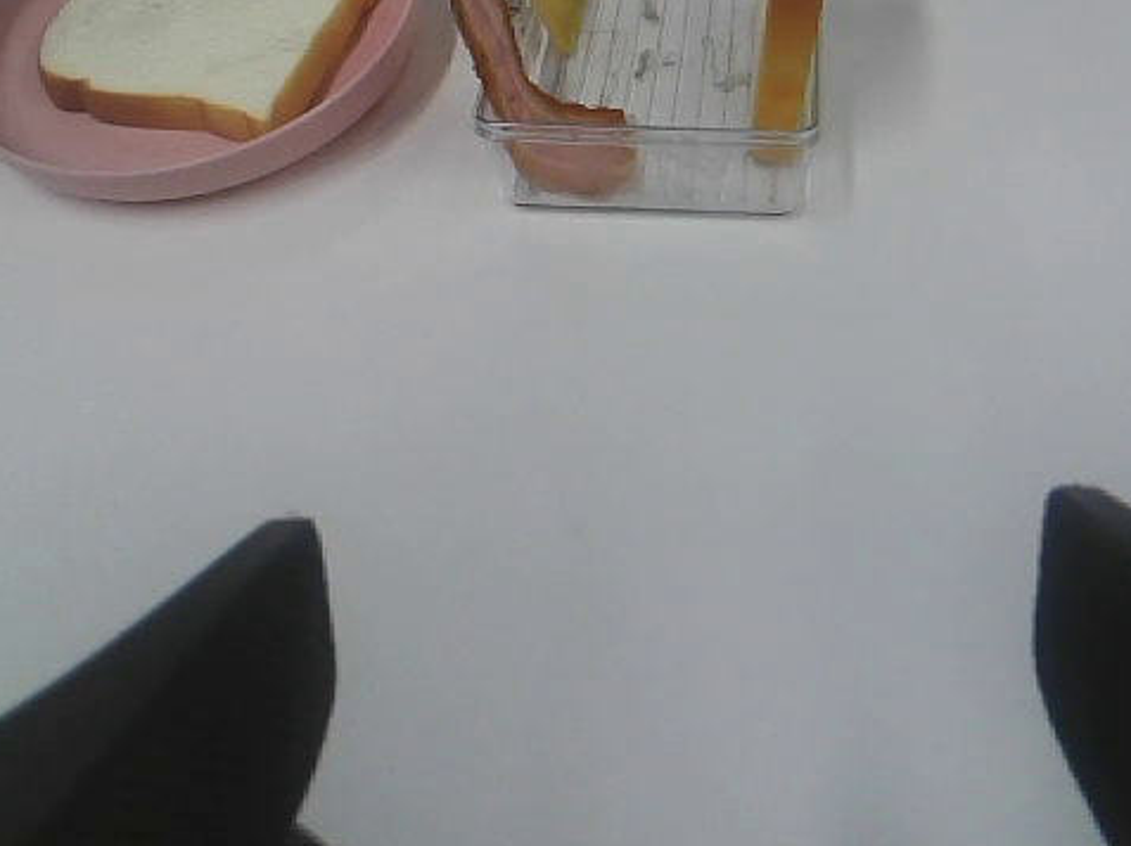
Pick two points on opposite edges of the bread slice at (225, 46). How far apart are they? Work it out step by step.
Physical span ~ 13.0 cm
Edges: (46, 34), (344, 54)
Span in the image = sqrt((344 - 46)**2 + (54 - 34)**2) = 299 px
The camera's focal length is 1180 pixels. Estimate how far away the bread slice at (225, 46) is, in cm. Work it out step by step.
Depth = focal length * physical span / span in the image = 1180 * 13.0 / 299 = 51.3 cm
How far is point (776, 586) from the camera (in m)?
0.37
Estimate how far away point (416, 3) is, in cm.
53.0
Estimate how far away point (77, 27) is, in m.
0.53
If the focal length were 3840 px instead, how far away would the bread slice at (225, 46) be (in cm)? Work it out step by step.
Depth = focal length * physical span / span in the image = 3840 * 13.0 / 299 = 167.0 cm
